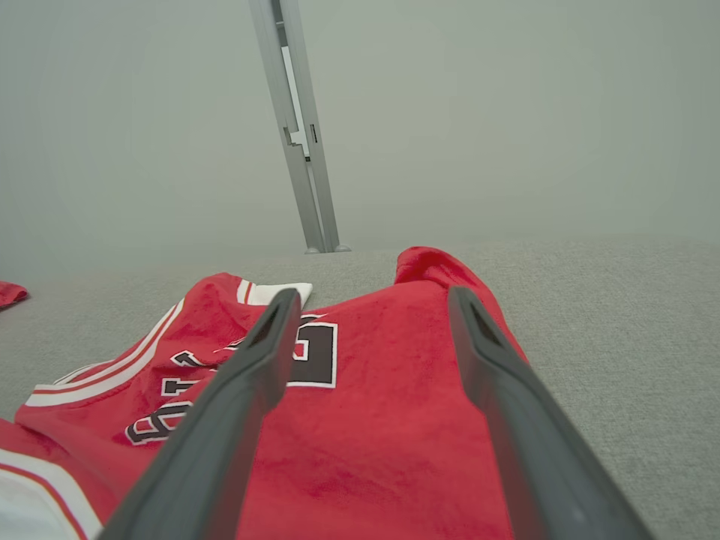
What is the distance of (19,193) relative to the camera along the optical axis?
872 millimetres

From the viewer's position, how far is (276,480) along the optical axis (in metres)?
0.204

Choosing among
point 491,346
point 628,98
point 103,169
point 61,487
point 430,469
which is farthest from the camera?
point 103,169

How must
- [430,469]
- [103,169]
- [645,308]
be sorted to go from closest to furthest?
[430,469] < [645,308] < [103,169]

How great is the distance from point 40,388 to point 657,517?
433 millimetres

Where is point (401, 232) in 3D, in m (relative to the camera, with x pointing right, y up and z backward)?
(0.092, 0.082, -0.811)

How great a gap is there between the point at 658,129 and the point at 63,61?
1.156 m

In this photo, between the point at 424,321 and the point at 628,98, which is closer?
the point at 424,321

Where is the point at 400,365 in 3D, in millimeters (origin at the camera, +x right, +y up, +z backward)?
(27, -64, -246)

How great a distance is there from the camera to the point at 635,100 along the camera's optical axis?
64.1 centimetres

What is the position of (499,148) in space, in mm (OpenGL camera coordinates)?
(267, 232, -705)

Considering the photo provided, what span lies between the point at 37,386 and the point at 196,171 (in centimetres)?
59.1

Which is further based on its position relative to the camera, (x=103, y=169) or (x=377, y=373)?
(x=103, y=169)

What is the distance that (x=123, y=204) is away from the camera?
2.804ft

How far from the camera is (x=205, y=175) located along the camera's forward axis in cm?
80.1

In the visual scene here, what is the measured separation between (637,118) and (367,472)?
776 millimetres

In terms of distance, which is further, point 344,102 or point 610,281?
point 344,102

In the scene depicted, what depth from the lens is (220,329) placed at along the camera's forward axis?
31.6 centimetres

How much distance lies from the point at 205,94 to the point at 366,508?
77.2 cm

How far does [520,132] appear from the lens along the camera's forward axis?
0.689 m

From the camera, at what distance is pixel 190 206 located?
839 mm

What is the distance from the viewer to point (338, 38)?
0.650 metres

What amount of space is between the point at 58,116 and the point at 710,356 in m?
1.110
